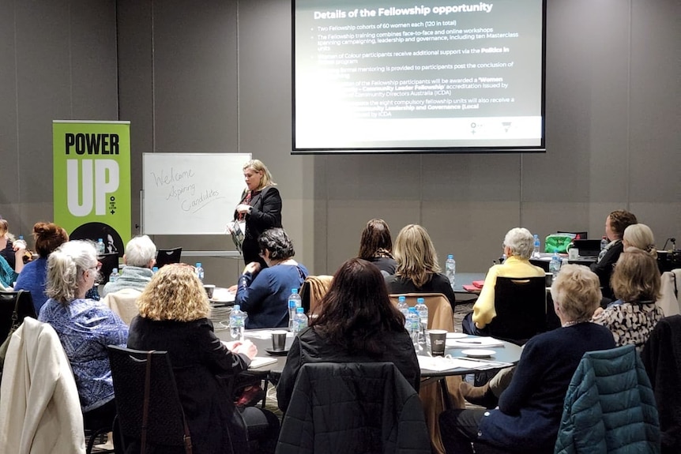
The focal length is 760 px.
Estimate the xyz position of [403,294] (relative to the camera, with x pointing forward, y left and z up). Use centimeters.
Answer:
(411, -34, -36)

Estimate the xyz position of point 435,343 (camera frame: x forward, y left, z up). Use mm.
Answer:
(3381, -422, -515)

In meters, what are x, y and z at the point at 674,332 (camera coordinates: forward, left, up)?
(3.08, -1.35, -0.43)

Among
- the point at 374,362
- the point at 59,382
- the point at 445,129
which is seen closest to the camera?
the point at 374,362

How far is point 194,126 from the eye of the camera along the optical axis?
30.8ft

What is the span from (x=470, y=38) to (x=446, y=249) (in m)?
2.41

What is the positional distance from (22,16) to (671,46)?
7.01m

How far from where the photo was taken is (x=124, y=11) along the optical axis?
9.50 m

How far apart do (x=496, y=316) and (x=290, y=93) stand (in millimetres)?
5118

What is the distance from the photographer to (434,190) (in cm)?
894

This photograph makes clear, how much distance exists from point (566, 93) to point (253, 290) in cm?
564

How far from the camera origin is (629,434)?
8.73ft

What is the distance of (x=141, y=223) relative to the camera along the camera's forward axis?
9.09m

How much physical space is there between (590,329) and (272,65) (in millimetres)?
7041

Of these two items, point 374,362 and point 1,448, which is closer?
point 374,362

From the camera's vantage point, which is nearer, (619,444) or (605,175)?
(619,444)

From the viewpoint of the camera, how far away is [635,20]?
27.6 ft

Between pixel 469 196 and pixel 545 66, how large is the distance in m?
1.73

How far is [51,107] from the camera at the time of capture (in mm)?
8555

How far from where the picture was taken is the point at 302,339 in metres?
2.57

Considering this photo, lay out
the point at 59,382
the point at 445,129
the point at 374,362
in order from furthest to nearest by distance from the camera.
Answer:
the point at 445,129 > the point at 59,382 > the point at 374,362

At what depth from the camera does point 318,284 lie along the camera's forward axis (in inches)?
169

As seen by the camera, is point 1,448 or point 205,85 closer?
point 1,448
